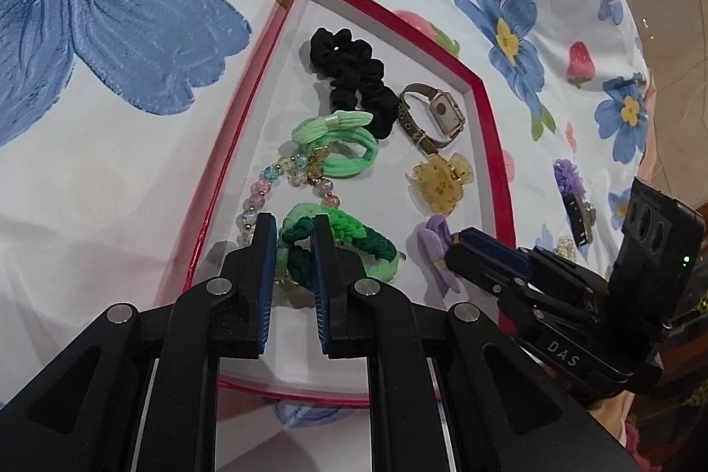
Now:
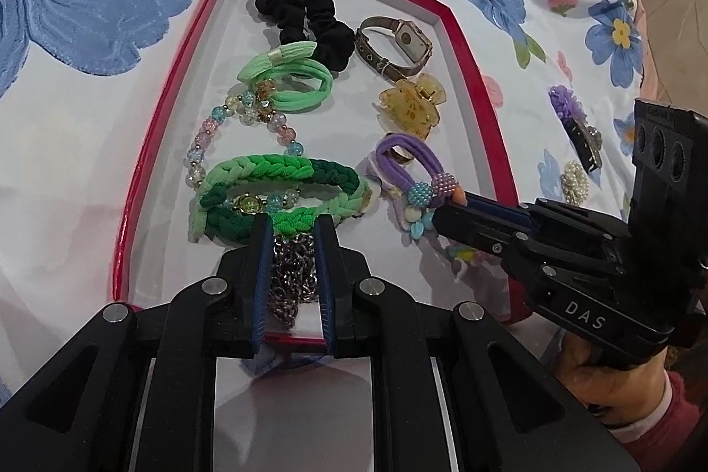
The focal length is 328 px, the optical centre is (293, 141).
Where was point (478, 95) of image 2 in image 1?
[496, 169]
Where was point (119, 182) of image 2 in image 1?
[167, 235]
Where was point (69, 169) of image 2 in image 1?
[115, 215]
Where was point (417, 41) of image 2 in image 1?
[451, 114]
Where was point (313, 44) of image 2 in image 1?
[368, 116]
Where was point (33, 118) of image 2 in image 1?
[75, 149]
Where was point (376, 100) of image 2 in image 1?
[409, 171]
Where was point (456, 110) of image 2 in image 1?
[475, 184]
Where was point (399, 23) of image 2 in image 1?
[437, 93]
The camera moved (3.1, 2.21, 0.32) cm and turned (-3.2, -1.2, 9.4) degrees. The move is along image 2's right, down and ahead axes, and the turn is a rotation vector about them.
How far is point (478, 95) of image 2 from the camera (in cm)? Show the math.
Same point in image 1: (496, 169)
Lens distortion: too large to triangulate
Depth by eye: about 23.0 cm
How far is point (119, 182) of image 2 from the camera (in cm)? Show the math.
Same point in image 1: (167, 235)
Lens distortion: too large to triangulate
Depth by eye: about 12.4 cm
